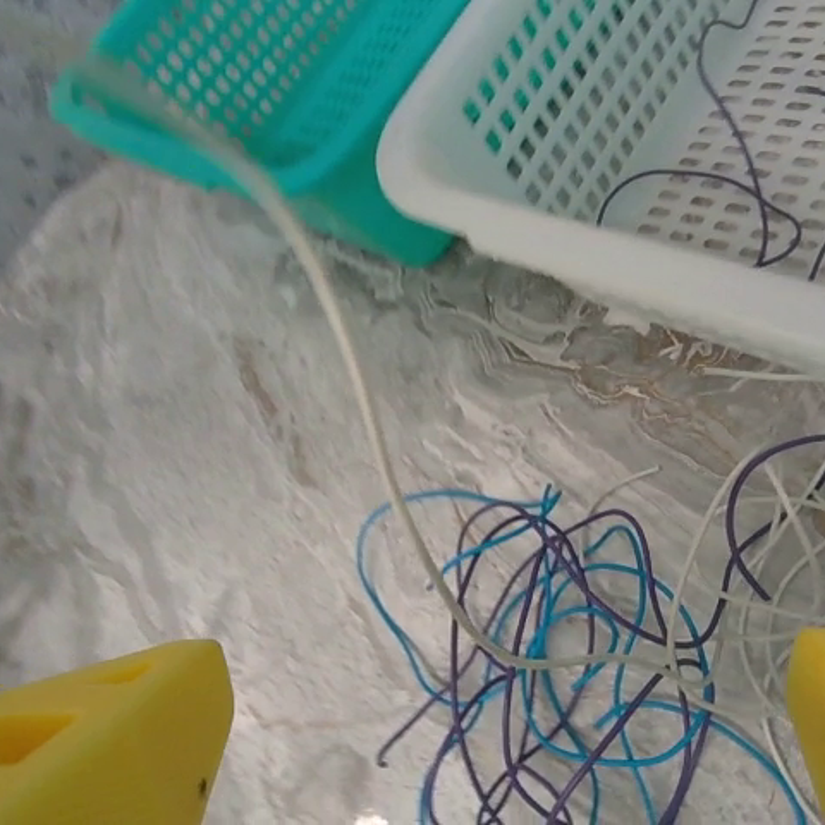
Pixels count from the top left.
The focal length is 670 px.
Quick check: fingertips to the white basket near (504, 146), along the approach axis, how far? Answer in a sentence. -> The approach depth from the fingertips to the white basket near (504, 146) is about 201 mm.
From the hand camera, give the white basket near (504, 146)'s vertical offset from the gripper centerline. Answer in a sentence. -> From the hand camera's perspective, the white basket near (504, 146) is offset from the gripper centerline by 55 mm up.
